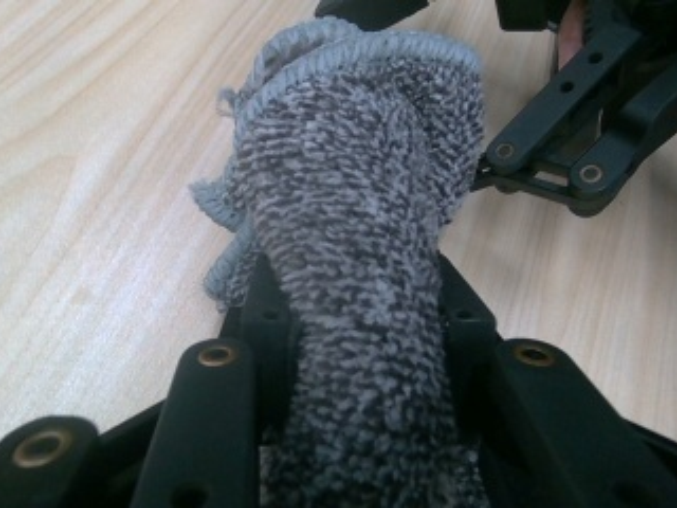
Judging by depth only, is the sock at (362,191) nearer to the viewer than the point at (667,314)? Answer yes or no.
Yes.

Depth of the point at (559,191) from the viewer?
13.1 cm.

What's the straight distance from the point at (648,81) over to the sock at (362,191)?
11.6 cm.

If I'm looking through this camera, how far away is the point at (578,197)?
12.7 cm.

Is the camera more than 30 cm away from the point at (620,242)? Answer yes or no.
No.

